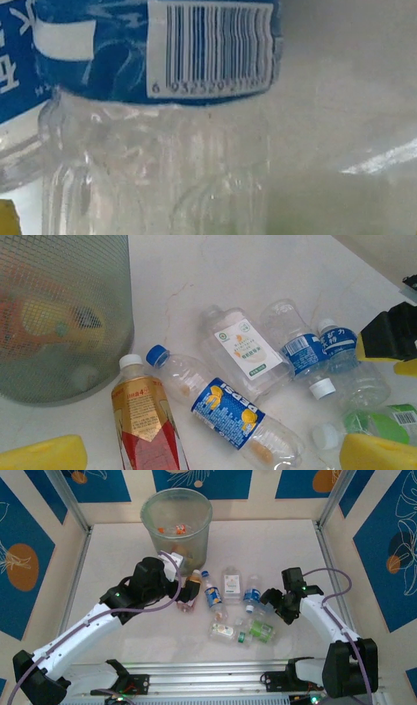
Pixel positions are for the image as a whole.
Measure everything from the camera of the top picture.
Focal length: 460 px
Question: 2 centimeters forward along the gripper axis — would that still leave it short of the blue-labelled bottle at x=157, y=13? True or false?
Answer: False.

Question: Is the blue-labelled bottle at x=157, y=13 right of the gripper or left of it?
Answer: Left.

